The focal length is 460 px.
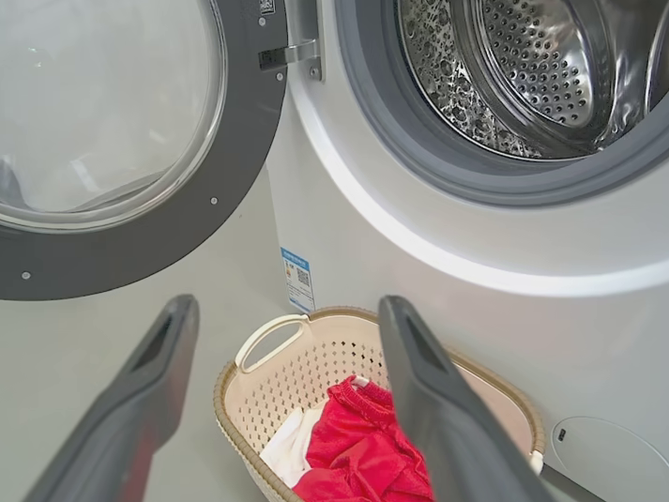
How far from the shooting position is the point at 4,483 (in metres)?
0.52

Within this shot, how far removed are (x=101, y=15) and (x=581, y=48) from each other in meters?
0.60

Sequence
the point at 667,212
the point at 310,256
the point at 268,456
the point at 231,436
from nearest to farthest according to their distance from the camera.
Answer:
the point at 667,212, the point at 231,436, the point at 268,456, the point at 310,256

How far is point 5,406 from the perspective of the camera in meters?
0.62

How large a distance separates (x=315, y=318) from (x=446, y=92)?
40.5cm

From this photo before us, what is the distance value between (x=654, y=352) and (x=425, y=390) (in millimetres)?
383

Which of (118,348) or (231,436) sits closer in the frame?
(231,436)

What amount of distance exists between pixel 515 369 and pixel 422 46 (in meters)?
0.47

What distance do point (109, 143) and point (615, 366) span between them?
475 millimetres

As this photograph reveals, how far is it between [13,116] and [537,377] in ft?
1.72

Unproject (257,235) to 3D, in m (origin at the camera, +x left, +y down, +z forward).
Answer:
(0.166, -0.033, 0.995)

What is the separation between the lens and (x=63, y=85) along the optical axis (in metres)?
0.35

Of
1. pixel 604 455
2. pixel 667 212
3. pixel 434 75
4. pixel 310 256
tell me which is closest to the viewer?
pixel 667 212

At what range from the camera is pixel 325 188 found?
0.57 metres

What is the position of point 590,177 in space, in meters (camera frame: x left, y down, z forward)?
(-0.191, -0.054, 0.374)

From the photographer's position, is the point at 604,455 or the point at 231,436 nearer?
the point at 231,436

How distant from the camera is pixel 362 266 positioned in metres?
0.58

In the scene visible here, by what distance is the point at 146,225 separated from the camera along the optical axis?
18.05 inches

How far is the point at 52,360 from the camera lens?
2.276 ft

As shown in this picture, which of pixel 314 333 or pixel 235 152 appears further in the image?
pixel 314 333

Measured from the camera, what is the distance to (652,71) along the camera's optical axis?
0.61 meters

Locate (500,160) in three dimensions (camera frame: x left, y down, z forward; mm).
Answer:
(-159, -86, 473)

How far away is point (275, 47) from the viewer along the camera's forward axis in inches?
18.52
